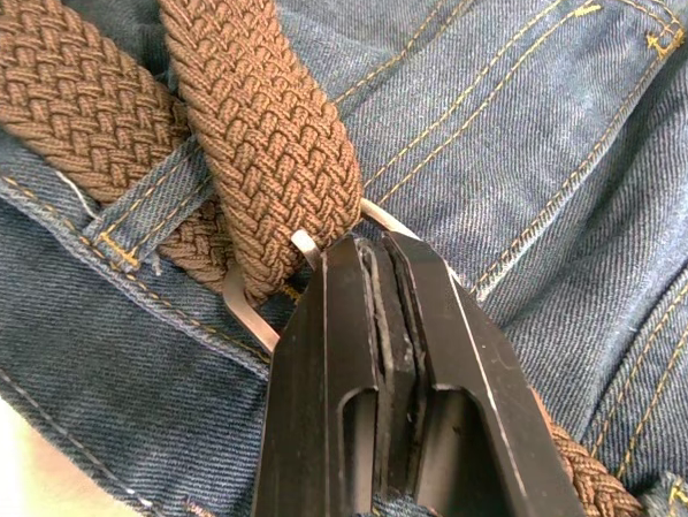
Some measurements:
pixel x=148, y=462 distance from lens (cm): 9
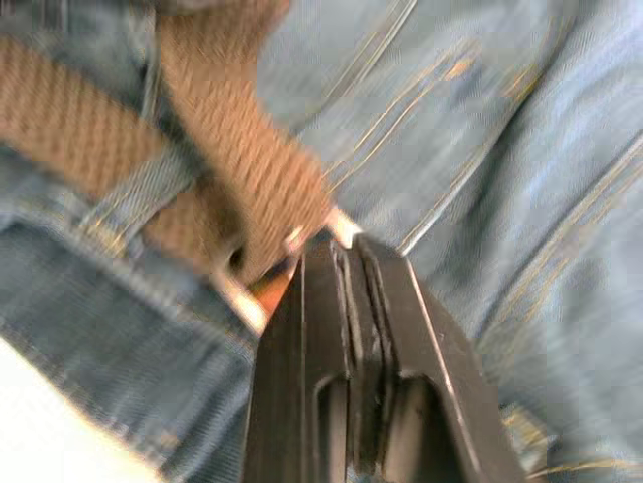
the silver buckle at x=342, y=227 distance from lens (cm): 13
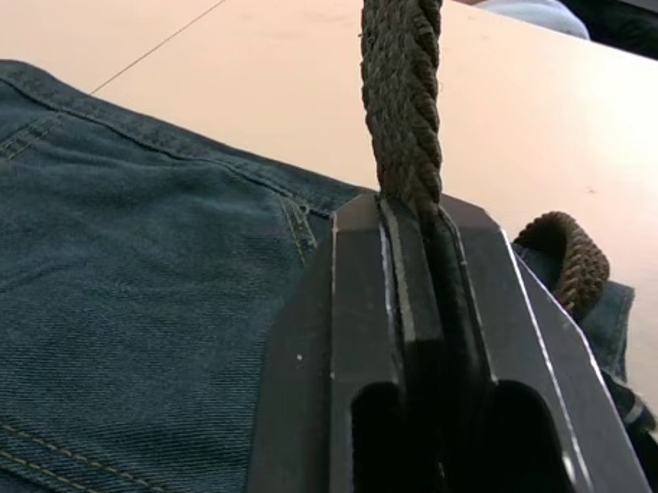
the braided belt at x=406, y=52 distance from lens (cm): 8
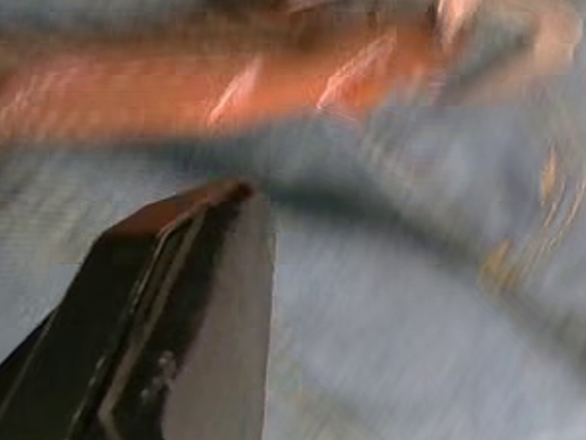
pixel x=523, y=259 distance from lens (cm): 23
